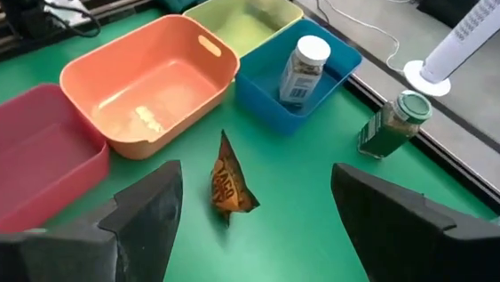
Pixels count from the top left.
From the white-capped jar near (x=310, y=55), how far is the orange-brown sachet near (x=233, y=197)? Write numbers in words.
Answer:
twenty-one centimetres
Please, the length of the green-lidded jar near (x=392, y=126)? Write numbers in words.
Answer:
eleven centimetres
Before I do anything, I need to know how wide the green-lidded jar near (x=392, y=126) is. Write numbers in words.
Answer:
five centimetres
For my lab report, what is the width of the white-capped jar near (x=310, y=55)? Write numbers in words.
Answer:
five centimetres
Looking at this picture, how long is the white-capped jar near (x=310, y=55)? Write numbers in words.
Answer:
eleven centimetres
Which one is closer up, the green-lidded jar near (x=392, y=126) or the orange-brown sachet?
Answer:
the orange-brown sachet
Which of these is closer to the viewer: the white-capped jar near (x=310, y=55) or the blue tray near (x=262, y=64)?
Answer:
the white-capped jar
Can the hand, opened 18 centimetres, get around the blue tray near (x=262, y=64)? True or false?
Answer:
true
